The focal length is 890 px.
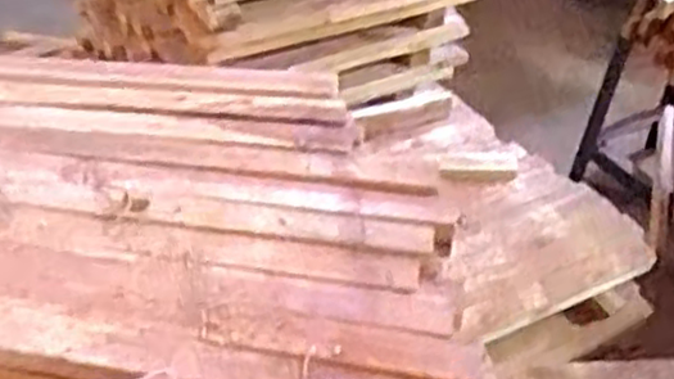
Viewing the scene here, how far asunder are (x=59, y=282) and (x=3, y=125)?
0.26m

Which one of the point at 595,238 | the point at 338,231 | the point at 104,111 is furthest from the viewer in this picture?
the point at 595,238

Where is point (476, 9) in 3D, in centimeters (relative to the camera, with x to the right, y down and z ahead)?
(44.3, -57.0, 287.1)

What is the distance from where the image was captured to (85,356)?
59.8 centimetres

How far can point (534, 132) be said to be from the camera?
285.2 cm

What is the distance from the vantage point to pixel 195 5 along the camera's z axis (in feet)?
4.15

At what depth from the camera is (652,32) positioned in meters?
1.79

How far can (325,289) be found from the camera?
27.23 inches

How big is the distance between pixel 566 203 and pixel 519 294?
25.2 centimetres

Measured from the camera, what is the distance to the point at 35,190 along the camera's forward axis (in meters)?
0.75

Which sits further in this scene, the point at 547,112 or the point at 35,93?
the point at 547,112

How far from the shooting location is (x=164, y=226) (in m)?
0.73

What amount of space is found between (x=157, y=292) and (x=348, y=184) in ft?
0.70

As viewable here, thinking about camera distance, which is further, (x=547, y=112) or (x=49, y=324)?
(x=547, y=112)

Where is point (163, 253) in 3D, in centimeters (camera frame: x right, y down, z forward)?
(-13.8, 5.1, 69.9)

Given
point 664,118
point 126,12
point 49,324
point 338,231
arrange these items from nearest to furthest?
point 49,324 < point 338,231 < point 126,12 < point 664,118

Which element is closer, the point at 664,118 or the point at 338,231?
the point at 338,231

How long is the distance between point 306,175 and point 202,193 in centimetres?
9.5

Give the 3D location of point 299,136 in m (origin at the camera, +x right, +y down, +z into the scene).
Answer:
(-0.036, -0.050, 0.851)

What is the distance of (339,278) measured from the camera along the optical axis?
70.3cm

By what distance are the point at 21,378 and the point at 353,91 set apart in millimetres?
989

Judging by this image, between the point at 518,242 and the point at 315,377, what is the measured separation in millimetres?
801

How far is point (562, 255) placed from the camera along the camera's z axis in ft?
4.52
